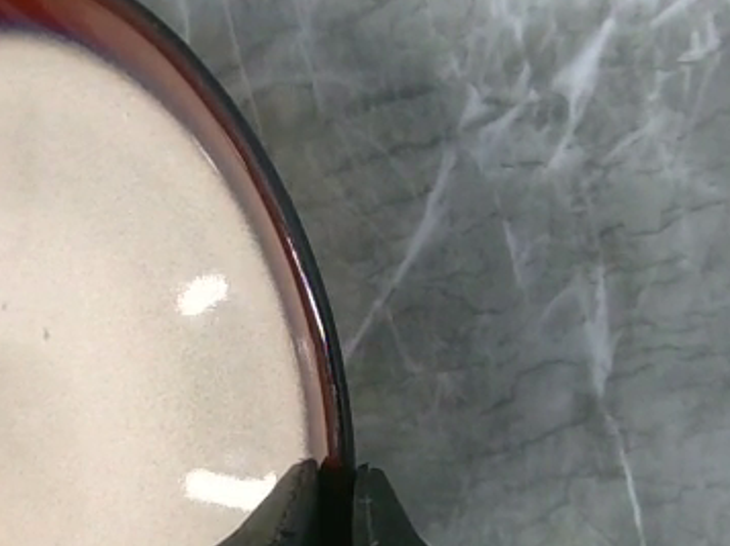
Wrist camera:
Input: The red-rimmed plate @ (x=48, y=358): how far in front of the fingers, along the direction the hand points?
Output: 5 centimeters
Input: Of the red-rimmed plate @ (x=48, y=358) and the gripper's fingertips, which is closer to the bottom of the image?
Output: the gripper's fingertips
